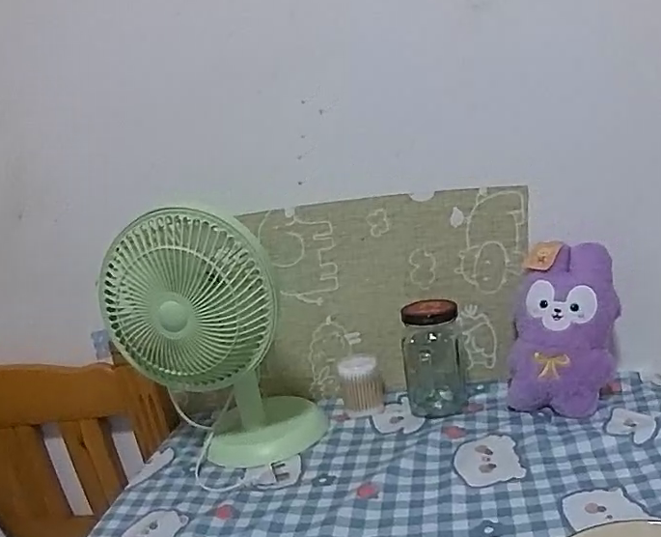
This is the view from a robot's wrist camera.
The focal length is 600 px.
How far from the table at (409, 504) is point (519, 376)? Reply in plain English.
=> Somewhere around 24.6 centimeters.
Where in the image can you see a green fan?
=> (197, 333)
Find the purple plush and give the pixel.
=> (562, 333)
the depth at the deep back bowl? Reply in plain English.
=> I don't see the deep back bowl anywhere in the frame.
